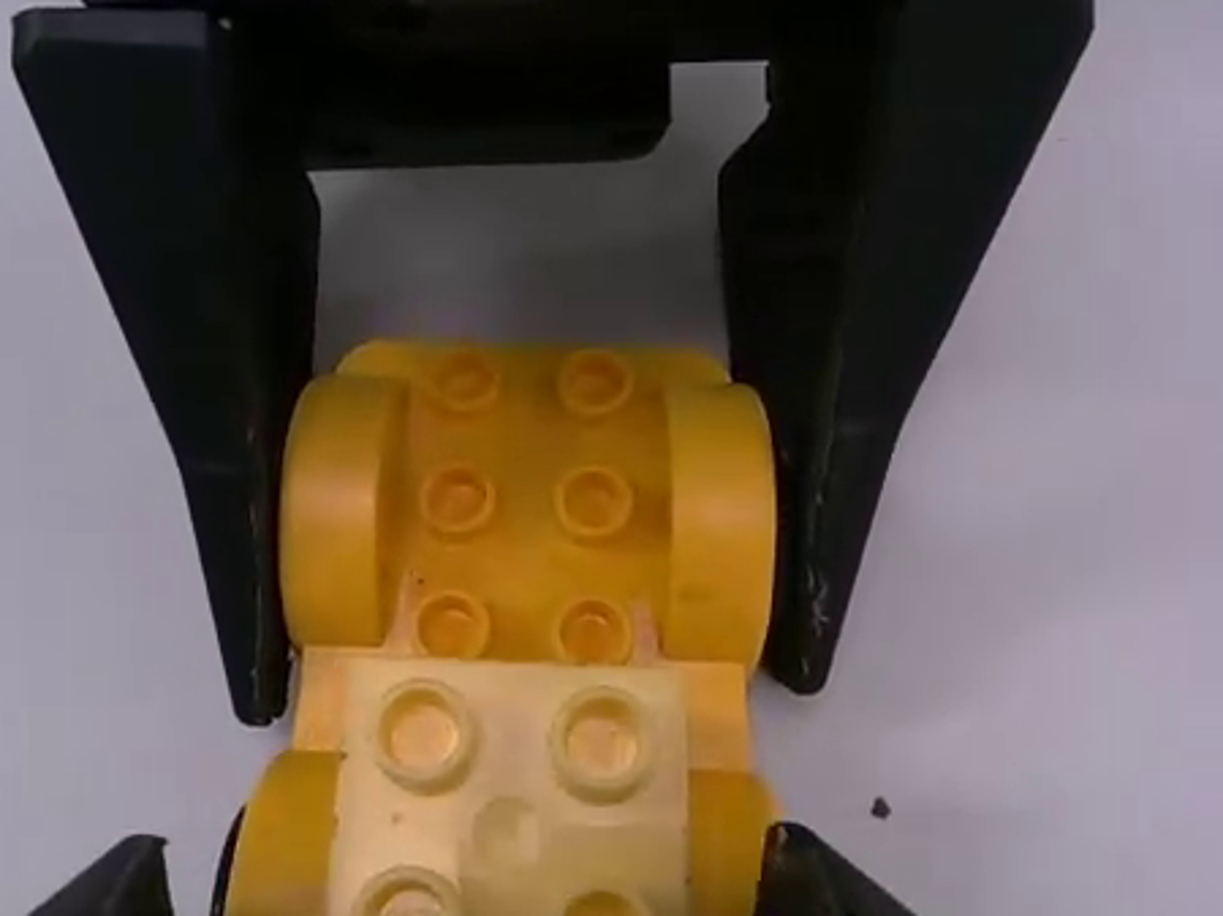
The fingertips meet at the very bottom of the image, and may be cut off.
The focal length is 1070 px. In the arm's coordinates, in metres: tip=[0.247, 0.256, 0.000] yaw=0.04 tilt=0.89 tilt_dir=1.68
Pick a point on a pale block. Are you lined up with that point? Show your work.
Pale block: at (509, 882)
Spot straight below the gripper: (474, 898)
Gap right in the picture ≈ 0.003 m
Gap up in the picture ≈ 0.002 m
Picture right, in the arm's axes = (cos(yaw), sin(yaw)) = (cos(0.04), sin(0.04)) = (0.999, 0.040)
Picture up, in the arm's axes = (-sin(yaw), cos(yaw)) = (-0.040, 0.999)
Move = gap right × picture right + gap up × picture up = 0.003 × (0.999, 0.040) + 0.002 × (-0.040, 0.999) = (0.003, 0.002) m
Target = tip + move = (0.247, 0.256) + (0.003, 0.002) = (0.250, 0.258) m
Distance to move = √(0.003² + 0.002²) = 0.004 m
Lined up (within 0.02 m)? 0.004 < 0.02, so yes
